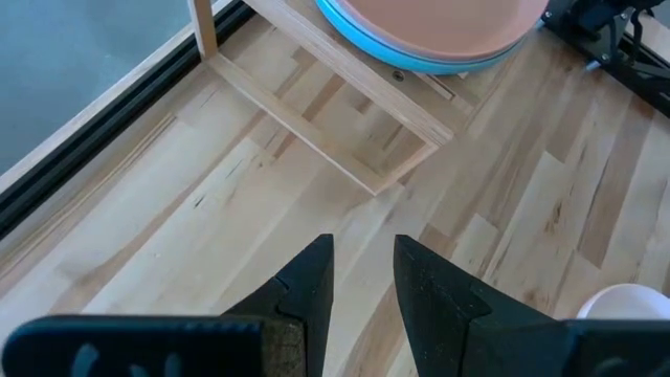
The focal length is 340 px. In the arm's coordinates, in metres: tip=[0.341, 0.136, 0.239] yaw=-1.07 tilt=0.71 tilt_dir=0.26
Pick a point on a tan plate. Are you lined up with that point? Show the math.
Tan plate: at (441, 29)
Spot straight below the gripper: (299, 292)
Gap right in the image ≈ 0.072 m
Gap up in the image ≈ 0.159 m
Image right, in the arm's axes = (cos(yaw), sin(yaw)) = (cos(-1.07), sin(-1.07)) = (0.480, -0.877)
Image up, in the arm's axes = (-sin(yaw), cos(yaw)) = (0.877, 0.480)
Move = gap right × image right + gap up × image up = 0.072 × (0.480, -0.877) + 0.159 × (0.877, 0.480) = (0.174, 0.013) m
New position = tip + move = (0.341, 0.136) + (0.174, 0.013) = (0.515, 0.149) m
Length of the move = √(0.174² + 0.013²) = 0.174 m
Lined up (within 0.02 m)? 0.174 ≥ 0.02, so no
